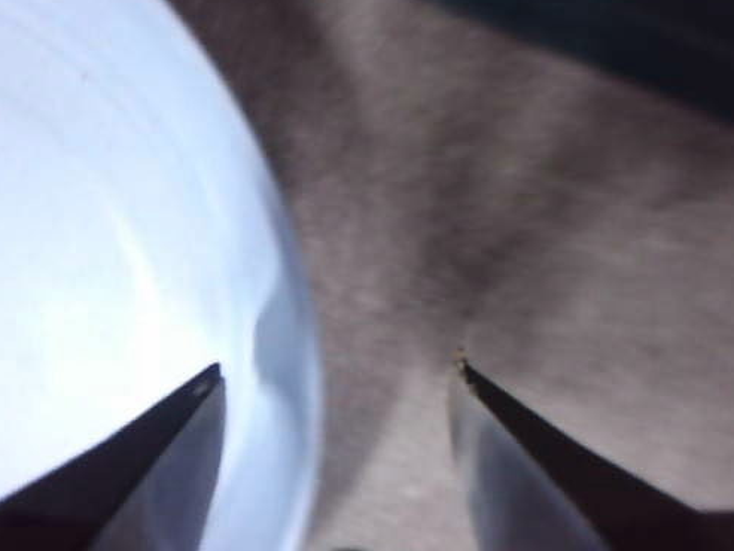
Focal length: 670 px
Depth reading at the point at (261, 288)?
Answer:
5.1 in or so.
Depth reading at the point at (486, 454)?
Answer:
It's about 4.4 in away.
I'm trying to figure out if the point at (447, 373) or the point at (157, 530) is closer to the camera. Which?
Answer:
The nearer one is the point at (157, 530).
Guess how far the point at (122, 361) is from the lens.
Answer:
Around 5.6 in.
distance camera the point at (78, 66)
Answer:
Estimated at 5.1 in.
Estimate, in the real 3D scene, the distance from the point at (122, 361) to the point at (157, 530).
Answer:
The distance is about 2.2 in.
Please report the distance between the lens and the point at (566, 239).
Answer:
Estimated at 5.0 in.
